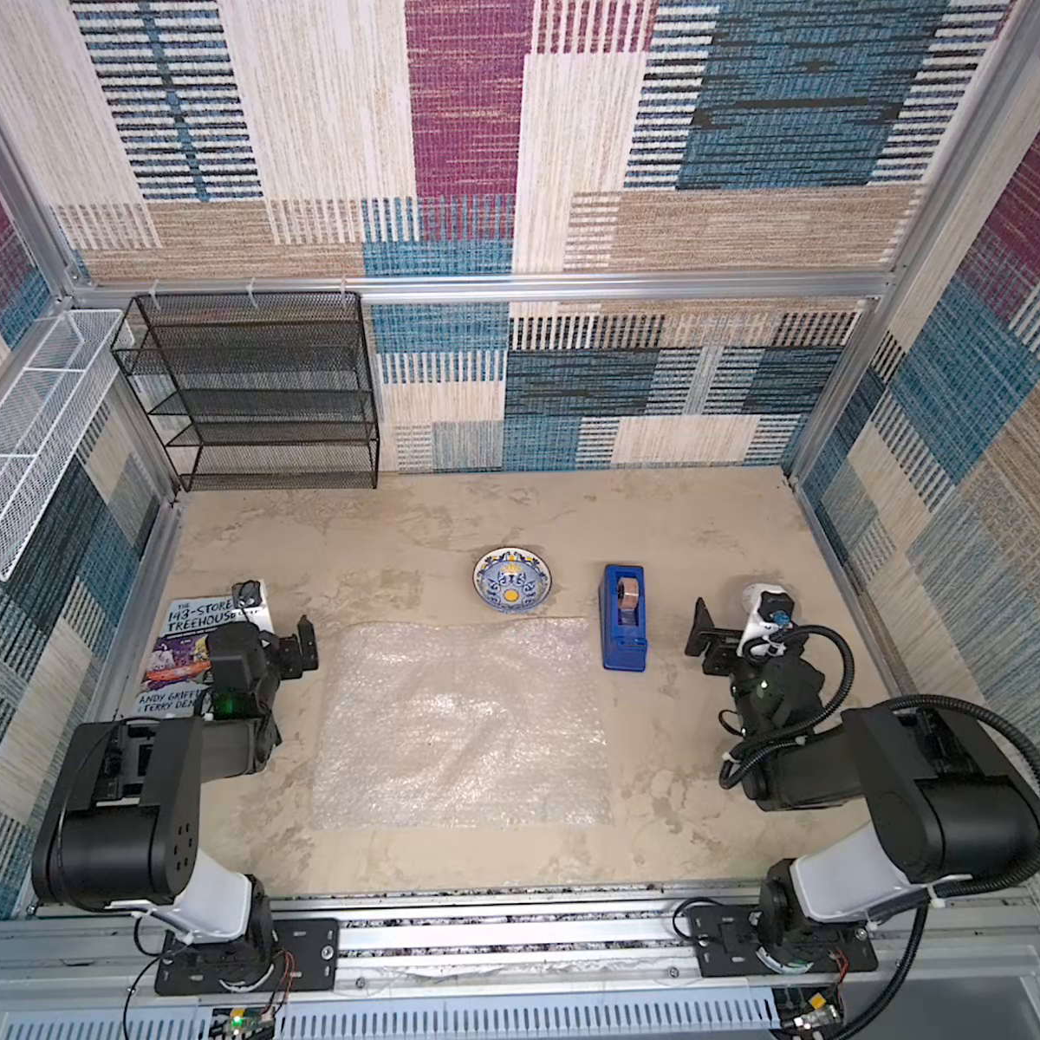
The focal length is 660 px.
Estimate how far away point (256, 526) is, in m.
1.172
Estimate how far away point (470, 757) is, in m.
0.885
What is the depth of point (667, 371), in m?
1.117
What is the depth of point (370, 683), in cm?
95.7
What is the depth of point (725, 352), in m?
1.084
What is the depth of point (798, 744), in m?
0.685
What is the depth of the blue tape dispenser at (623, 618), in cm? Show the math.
Edge pixels: (621, 564), (625, 671)
Real size: about 16.0 cm
Size in pixels = sqrt((625 - 621)^2 + (671 - 564)^2) = 107 px
Depth = focal length * real size / size in pixels = 660 * 16.0 / 107 = 98.7 cm
